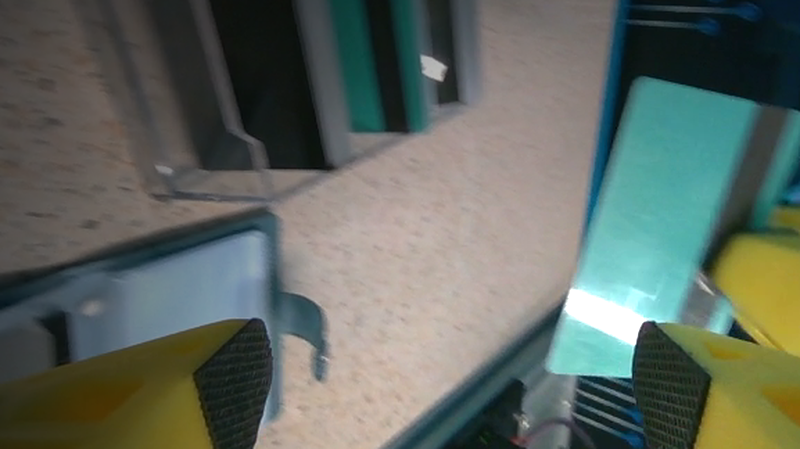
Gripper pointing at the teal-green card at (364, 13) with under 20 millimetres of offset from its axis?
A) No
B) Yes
A
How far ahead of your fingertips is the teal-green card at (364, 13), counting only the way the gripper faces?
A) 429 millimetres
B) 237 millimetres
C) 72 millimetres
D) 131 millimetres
D
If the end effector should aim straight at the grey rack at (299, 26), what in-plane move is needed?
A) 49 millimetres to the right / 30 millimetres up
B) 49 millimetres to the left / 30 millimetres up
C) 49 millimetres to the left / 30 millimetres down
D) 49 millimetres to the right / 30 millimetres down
B
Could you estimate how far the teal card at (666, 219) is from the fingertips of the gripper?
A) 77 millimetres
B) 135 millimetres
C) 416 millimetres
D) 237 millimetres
A
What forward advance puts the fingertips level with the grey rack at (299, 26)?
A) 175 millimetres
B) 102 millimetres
B
